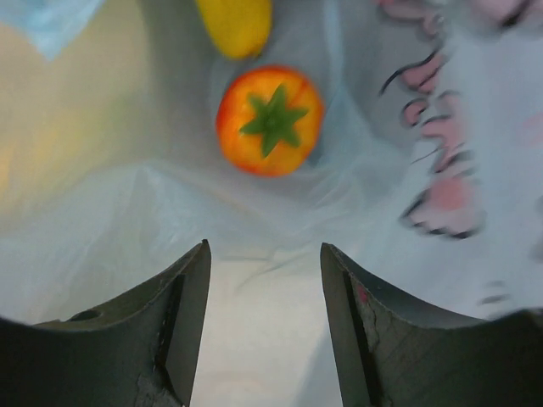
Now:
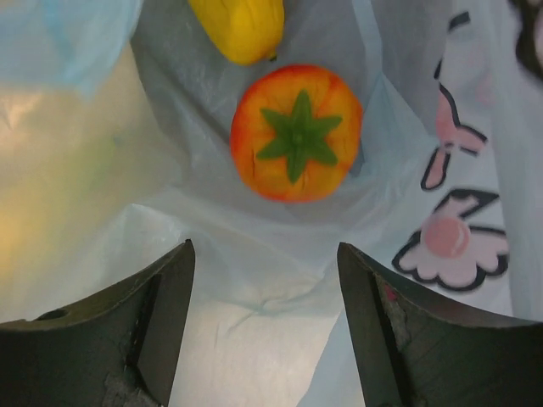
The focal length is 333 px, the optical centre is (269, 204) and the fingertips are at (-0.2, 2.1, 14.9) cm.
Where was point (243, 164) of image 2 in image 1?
[226, 138]
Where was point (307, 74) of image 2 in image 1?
[285, 74]
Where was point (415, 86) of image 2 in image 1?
[367, 98]
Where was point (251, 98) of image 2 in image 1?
[240, 84]
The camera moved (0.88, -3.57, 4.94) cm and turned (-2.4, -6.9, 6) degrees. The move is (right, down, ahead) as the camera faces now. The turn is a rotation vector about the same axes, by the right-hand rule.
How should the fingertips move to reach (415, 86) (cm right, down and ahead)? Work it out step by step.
Same point in image 1: (367, 98)
Lens distortion: small
Without the rotation = (367, 98) rotated by (2.4, 6.9, -6) degrees = (401, 65)
Disparity in y = 65 − 86 = -21 px
Pixels from centre = 65 − 204 = -139 px
Depth = (focal length × move down − pixels from centre × move ahead) ÷ disparity = (333 × (-3.57) − (-139) × 4.94) ÷ (-21) = (-1188.81 − (-686.66)) ÷ (-21) = -502.15 ÷ (-21) = 23.9 cm
Right of the camera = (x − centre x) × depth ÷ focal length = (415 − 269) × 23.9 ÷ 333 = 10.5 cm
Down from the camera = (y − centre y) × depth ÷ focal length = (86 − 204) × 23.9 ÷ 333 = -8.5 cm
Offset = (right, down, depth) − fingertips = (10.5, -8.5, 23.9) − (-0.2, 2.1, 14.9) = (10.7, -10.6, 9.0) cm
If I closed now, would that point be between the fingertips? no
